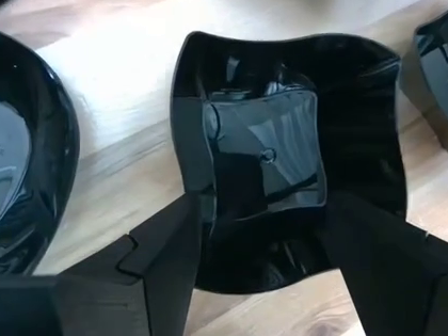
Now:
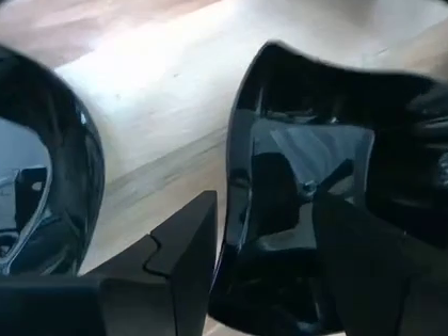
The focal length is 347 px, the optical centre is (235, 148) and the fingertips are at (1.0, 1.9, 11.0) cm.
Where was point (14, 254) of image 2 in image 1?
out of view
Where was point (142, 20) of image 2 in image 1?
[115, 8]
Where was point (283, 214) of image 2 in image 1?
[249, 184]
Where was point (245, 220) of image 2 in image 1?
[214, 197]
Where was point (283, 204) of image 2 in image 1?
[247, 175]
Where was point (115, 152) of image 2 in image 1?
[90, 129]
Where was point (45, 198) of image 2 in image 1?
[22, 173]
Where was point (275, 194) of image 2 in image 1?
[236, 168]
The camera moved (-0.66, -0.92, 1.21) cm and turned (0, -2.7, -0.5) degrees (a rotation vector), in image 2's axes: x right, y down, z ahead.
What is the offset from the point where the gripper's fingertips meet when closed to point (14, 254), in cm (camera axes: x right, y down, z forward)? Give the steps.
In image 1: out of view, so can't triangulate
Estimated depth ≈ 11.3 cm
Right of the camera = (x − centre x) × depth ÷ focal length = (14 − 235) × 11.3 ÷ 347 = -7.2 cm
Down from the camera = (y − centre y) × depth ÷ focal length = (254 − 148) × 11.3 ÷ 347 = 3.5 cm
Offset = (right, down, depth) − fingertips = (-7.2, 3.5, 11.3) − (1.0, 1.9, 11.0) = (-8.2, 1.6, 0.3) cm
Would the fingertips close on that exact spot? no
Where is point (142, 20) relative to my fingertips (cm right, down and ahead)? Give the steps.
In image 1: (115, 8)
Lens distortion: small, but the shift is too small to rely on once the turn is undone
Estimated depth ≈ 12.5 cm
Right of the camera = (x − centre x) × depth ÷ focal length = (142 − 235) × 12.5 ÷ 347 = -3.4 cm
Down from the camera = (y − centre y) × depth ÷ focal length = (20 − 148) × 12.5 ÷ 347 = -4.6 cm
Offset = (right, down, depth) − fingertips = (-3.4, -4.6, 12.5) − (1.0, 1.9, 11.0) = (-4.4, -6.5, 1.5) cm
Would the fingertips close on that exact spot? no
